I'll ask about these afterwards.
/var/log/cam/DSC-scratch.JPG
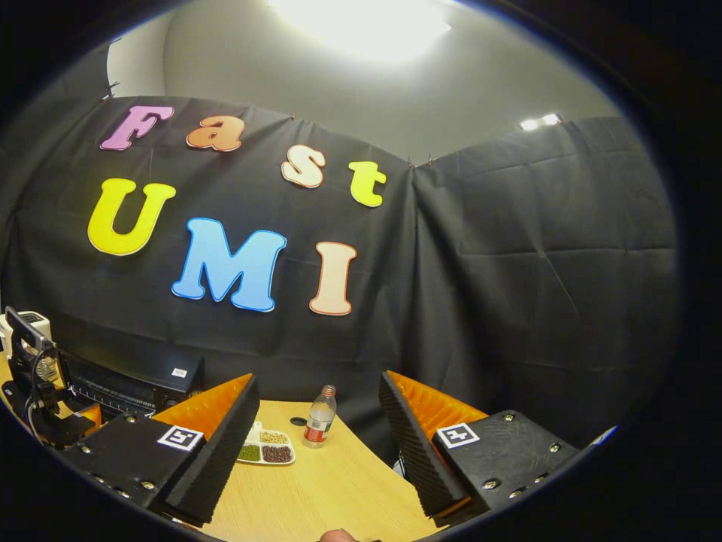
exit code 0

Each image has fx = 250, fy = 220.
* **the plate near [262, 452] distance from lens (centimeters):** 34.1
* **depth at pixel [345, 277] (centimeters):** 86.3
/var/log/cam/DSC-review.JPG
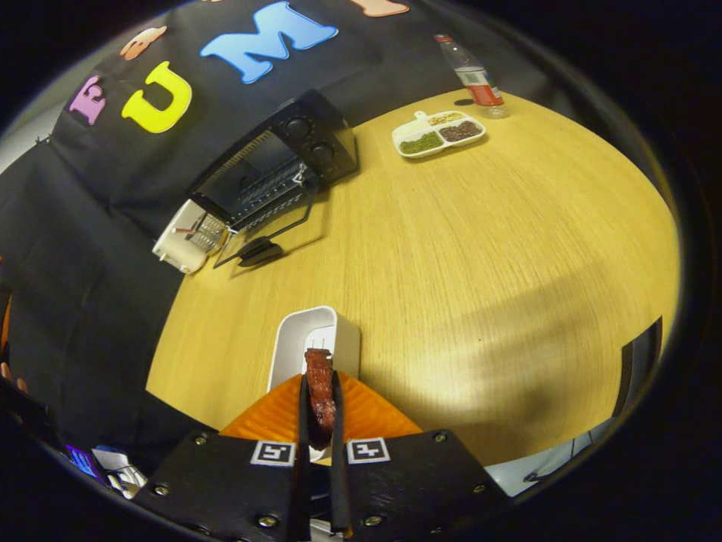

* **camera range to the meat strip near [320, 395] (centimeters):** 10.5
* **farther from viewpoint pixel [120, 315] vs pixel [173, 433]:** pixel [120, 315]
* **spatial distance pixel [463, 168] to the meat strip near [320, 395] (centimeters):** 30.6
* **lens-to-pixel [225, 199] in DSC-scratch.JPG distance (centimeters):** 68.2
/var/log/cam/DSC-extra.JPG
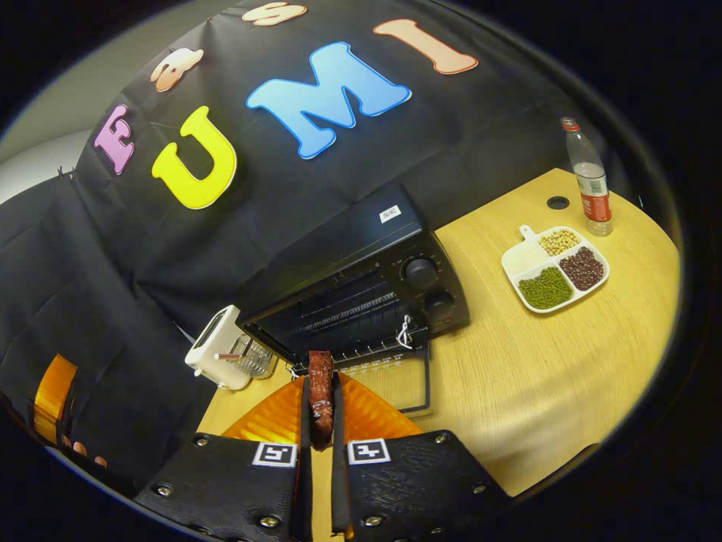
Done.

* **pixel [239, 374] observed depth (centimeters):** 47.3
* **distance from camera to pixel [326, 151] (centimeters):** 48.9
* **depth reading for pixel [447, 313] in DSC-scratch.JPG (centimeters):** 88.4
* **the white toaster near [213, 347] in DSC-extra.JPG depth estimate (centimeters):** 44.9
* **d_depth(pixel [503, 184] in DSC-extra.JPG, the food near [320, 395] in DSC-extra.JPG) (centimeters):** 37.3
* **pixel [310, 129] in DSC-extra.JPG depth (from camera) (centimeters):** 45.7
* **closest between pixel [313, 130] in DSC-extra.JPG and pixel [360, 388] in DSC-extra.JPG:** pixel [360, 388] in DSC-extra.JPG
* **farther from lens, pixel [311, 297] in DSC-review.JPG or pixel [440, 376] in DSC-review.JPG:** pixel [311, 297] in DSC-review.JPG
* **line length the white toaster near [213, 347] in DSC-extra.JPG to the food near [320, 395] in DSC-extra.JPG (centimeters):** 48.3
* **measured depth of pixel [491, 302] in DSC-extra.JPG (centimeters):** 31.9
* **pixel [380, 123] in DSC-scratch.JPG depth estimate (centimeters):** 113.7
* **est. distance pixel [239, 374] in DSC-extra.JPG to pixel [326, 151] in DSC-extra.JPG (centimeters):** 62.7
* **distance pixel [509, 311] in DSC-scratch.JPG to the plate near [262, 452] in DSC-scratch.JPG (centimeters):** 84.2
